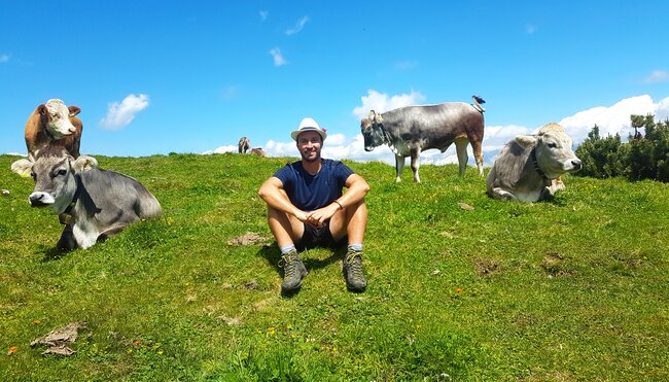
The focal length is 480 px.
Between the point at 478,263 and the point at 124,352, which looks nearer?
the point at 124,352

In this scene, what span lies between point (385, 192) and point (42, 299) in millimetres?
8769

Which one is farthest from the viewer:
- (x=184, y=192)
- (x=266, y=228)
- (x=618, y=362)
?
(x=184, y=192)

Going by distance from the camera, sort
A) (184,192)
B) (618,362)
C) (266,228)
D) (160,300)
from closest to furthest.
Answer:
(618,362) → (160,300) → (266,228) → (184,192)

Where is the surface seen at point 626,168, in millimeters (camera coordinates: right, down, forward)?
(12202, -947, 20250)

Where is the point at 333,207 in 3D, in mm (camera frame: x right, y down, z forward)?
(-7, 236, 6930)

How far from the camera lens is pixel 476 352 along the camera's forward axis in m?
4.96

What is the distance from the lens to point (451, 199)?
1124 cm

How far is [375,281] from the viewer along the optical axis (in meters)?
6.93

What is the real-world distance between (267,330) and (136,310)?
194 centimetres

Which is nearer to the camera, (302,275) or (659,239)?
(302,275)

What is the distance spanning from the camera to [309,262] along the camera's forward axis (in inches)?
299

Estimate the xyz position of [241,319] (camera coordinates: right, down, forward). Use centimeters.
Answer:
(-116, 161, 605)

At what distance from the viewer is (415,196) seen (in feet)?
40.0

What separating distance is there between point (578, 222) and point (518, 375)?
5585 millimetres

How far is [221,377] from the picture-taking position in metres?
4.12

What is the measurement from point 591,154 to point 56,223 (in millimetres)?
22107

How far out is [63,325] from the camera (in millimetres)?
6008

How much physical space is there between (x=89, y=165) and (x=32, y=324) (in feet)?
12.6

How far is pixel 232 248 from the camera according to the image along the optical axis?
8508 mm

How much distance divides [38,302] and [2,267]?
2.04 metres

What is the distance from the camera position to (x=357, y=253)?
6.89 metres

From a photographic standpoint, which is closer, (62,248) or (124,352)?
(124,352)
